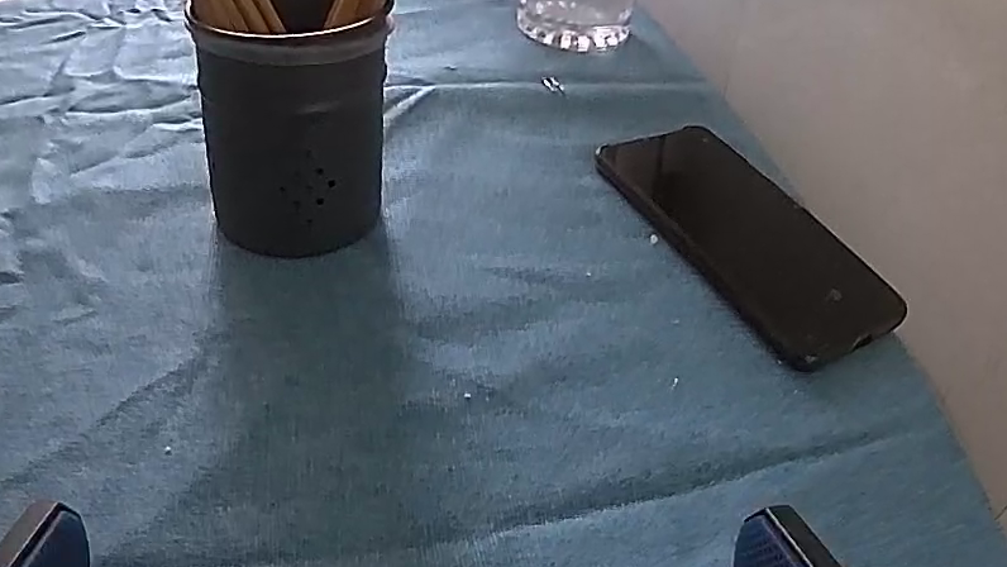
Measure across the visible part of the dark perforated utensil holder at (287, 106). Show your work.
True span ≈ 7.0 cm
Edge pixels: (203, 112), (382, 112)
Apparent span = 382 - 203 = 179 px
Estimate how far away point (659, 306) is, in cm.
30.9
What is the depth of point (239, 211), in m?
0.315
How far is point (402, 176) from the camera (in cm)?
37.2
